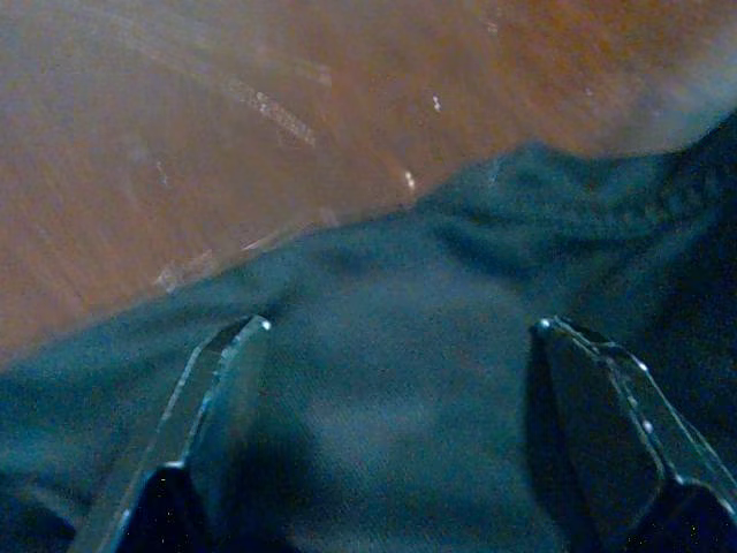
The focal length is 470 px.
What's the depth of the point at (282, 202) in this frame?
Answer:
Around 14.0 centimeters
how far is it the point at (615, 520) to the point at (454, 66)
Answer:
Around 15.7 centimeters
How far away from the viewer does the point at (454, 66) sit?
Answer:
Around 17.8 centimeters
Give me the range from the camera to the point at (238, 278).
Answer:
Around 11.8 centimeters
